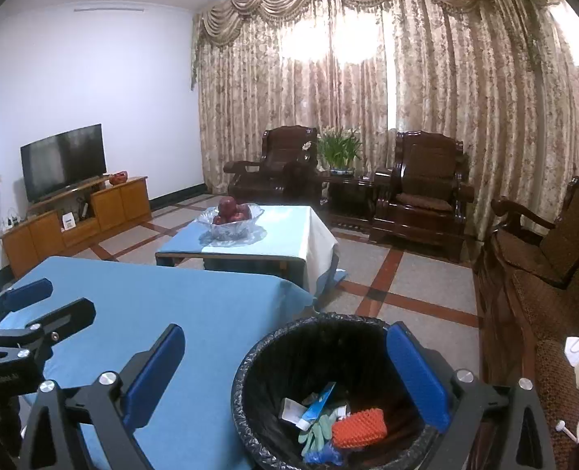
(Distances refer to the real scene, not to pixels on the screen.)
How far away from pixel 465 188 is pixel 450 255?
1.807 ft

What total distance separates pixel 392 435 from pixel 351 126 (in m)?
2.772

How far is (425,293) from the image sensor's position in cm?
135.5

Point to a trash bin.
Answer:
(270, 444)

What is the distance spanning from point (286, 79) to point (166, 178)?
2292 millimetres

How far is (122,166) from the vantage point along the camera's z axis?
109.96 inches

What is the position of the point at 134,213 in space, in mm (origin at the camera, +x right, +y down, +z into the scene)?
(-2013, -310, 2817)

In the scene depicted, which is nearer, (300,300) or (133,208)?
(300,300)

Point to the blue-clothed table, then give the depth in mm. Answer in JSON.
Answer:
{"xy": [188, 310], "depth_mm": 554}

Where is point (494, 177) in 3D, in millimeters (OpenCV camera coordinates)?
(2013, -608, 1807)

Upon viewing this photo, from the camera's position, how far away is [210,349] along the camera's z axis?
1.432 feet

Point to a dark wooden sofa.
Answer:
[551,269]

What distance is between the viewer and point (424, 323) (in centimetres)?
111.8

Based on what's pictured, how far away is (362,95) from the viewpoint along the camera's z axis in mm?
2349

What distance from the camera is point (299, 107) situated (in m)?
2.787

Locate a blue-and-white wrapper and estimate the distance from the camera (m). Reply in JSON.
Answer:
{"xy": [319, 405], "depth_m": 0.453}

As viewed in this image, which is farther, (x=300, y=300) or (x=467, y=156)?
(x=467, y=156)

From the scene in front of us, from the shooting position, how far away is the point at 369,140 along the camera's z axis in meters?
2.494

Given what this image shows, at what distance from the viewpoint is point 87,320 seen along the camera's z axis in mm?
113

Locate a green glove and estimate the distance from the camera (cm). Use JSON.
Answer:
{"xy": [319, 430], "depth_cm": 40.6}

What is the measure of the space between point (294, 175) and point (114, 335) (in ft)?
7.519

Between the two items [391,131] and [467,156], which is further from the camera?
[391,131]

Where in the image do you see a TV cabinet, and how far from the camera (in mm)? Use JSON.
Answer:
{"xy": [78, 220], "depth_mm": 2296}
